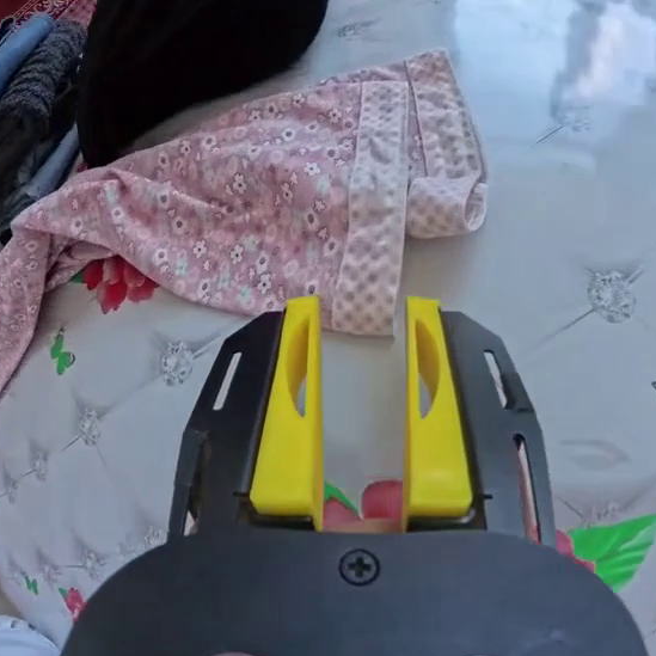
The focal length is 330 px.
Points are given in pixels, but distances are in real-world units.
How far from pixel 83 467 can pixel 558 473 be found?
0.430 m

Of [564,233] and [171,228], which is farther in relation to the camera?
[171,228]

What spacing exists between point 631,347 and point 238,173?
1.053 feet

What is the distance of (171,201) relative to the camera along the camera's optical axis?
267 millimetres

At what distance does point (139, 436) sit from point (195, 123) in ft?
1.141

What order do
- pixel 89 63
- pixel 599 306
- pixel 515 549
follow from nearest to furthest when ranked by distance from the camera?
1. pixel 515 549
2. pixel 599 306
3. pixel 89 63

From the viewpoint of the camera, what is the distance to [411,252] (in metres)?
0.232

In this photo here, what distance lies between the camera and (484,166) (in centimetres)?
22.4

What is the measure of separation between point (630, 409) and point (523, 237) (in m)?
0.142

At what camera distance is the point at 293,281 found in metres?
0.241

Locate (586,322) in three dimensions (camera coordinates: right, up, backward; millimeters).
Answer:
(172, 2, -184)

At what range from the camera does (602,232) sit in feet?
0.621

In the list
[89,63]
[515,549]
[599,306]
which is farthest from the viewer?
[89,63]

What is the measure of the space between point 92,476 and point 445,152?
0.450m

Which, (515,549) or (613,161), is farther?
(613,161)

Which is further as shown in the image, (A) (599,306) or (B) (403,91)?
(B) (403,91)

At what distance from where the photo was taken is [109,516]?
0.272 meters

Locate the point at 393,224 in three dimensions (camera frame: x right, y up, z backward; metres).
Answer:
(0.042, 0.067, -0.207)

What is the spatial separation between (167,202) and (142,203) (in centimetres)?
2.8

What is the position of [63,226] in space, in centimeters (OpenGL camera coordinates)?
(-26.7, 9.7, -26.9)

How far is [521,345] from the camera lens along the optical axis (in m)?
0.196

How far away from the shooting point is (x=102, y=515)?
0.276 m

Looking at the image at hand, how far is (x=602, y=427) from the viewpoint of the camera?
0.551 feet
